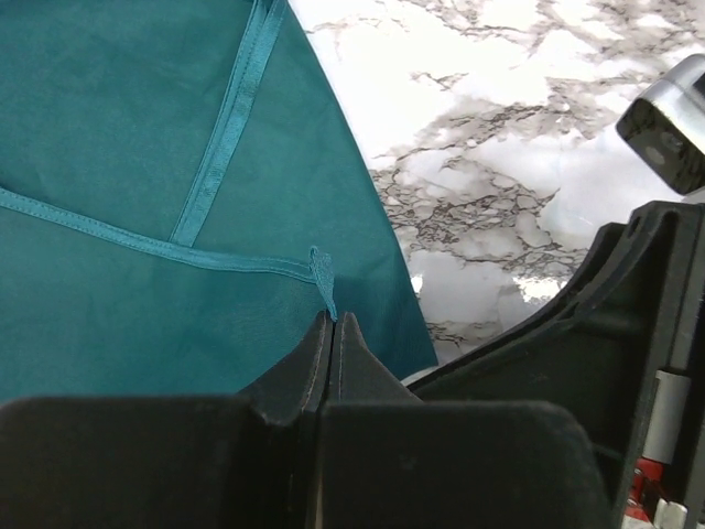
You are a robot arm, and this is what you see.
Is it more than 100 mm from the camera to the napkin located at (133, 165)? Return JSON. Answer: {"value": true}
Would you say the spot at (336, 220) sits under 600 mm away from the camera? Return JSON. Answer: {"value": true}
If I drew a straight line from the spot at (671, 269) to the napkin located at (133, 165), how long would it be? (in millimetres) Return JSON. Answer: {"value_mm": 250}
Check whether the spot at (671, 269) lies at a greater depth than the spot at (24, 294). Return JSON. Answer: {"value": false}
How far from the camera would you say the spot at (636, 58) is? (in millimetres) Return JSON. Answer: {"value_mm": 273}
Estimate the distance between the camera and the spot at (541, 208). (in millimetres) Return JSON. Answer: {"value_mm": 260}
